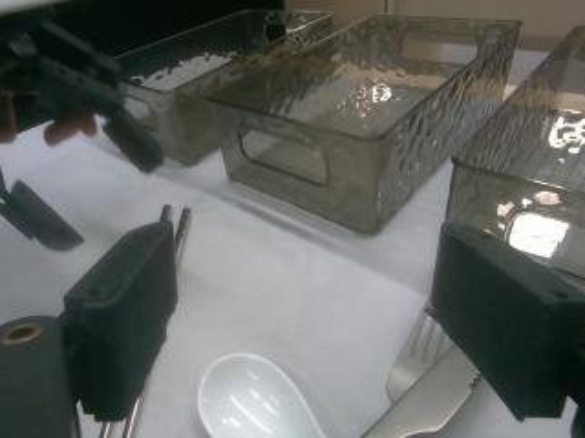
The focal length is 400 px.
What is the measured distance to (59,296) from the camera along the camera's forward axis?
26.1cm

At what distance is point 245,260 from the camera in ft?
0.898

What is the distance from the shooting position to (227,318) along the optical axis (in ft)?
0.775

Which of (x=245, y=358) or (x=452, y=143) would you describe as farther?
(x=452, y=143)

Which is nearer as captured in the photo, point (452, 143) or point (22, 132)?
point (452, 143)

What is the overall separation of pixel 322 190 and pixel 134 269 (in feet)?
0.701

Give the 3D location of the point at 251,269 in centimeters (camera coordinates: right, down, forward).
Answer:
(-2.8, 3.4, 26.6)

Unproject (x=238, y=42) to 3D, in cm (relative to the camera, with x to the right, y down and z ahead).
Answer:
(-7.8, -25.4, 56.7)

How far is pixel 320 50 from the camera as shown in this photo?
40.0 centimetres

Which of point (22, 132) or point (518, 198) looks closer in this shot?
point (518, 198)

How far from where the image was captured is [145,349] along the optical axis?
78mm

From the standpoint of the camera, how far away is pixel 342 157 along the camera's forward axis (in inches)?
9.80

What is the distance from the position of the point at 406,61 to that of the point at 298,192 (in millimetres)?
263

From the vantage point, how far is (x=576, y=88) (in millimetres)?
379

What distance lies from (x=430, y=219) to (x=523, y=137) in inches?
4.38

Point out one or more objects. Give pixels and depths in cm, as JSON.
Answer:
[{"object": "white ceramic spoon", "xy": [253, 404], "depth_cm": 19.4}, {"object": "knife", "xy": [423, 406], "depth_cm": 17.3}, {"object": "fork", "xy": [417, 351], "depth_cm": 21.0}]

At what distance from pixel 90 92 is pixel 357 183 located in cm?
16.9

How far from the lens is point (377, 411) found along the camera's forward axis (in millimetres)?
188
